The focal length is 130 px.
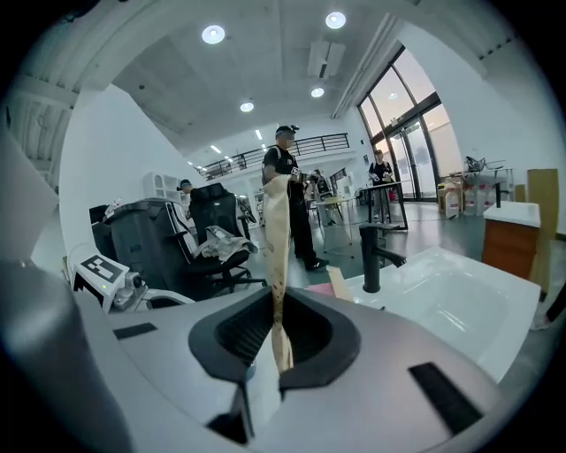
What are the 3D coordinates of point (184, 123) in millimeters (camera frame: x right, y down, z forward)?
(-4121, -4218, 4054)

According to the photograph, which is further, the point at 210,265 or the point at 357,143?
the point at 357,143

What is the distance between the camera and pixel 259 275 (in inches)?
58.37

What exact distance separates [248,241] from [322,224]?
2.327 m

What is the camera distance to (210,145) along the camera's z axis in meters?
4.892

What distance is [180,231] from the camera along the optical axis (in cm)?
103.8

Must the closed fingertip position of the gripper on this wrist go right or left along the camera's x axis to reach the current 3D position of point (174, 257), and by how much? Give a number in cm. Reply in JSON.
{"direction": "left", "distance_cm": 87.1}

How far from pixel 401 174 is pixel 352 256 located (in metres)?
4.203

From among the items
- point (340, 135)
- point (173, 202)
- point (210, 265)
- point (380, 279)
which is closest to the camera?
point (380, 279)

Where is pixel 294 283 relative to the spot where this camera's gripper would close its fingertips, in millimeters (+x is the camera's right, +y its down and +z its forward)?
(126, 518, 1096)

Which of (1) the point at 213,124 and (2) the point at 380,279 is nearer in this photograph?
(2) the point at 380,279

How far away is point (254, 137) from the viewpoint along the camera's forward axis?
5.054m

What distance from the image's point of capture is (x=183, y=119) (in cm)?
384.6

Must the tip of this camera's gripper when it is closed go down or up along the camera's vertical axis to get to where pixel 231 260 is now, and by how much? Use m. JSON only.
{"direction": "down", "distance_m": 0.216}

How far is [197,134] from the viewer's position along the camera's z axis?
4499 millimetres

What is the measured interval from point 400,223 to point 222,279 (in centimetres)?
280.3

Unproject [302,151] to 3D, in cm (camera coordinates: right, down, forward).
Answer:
(84.0, -308.6, 528.9)

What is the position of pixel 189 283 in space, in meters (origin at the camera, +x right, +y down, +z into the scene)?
(-0.810, 0.524, 0.972)

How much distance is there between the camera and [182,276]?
0.920 metres

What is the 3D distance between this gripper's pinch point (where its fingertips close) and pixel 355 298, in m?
0.288

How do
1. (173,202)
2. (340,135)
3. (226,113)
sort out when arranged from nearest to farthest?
(173,202) → (226,113) → (340,135)

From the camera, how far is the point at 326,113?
4757 millimetres

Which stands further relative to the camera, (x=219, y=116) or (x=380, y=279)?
(x=219, y=116)

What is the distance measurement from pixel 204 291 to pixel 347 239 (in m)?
2.002

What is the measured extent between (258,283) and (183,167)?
133.73 inches

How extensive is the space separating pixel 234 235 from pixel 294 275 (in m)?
0.745

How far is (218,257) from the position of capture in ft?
3.377
